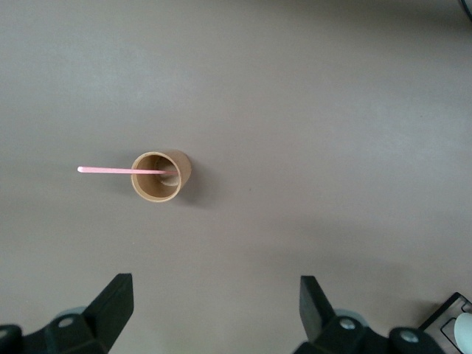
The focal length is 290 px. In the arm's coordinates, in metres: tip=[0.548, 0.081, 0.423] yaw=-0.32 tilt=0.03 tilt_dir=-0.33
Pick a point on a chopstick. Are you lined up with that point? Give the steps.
Chopstick: pixel (119, 170)
Where the gripper would land: (225, 183)
Error right in the image ~ -0.153 m
Error up in the image ~ 0.042 m
Image right, in the arm's axes = (cos(yaw), sin(yaw)) = (cos(-0.32), sin(-0.32)) = (0.949, -0.315)
Image up, in the arm's axes = (-sin(yaw), cos(yaw)) = (0.315, 0.949)
Move = error right * image right + error up * image up = -0.153 * (0.949, -0.315) + 0.042 * (0.315, 0.949) = (-0.132, 0.088) m
New position = tip + move = (0.548, 0.081) + (-0.132, 0.088) = (0.416, 0.169) m
Distance to move = sqrt((-0.132)**2 + 0.088**2) = 0.159 m
Lined up (within 0.02 m)? 0.159 >= 0.02, so no
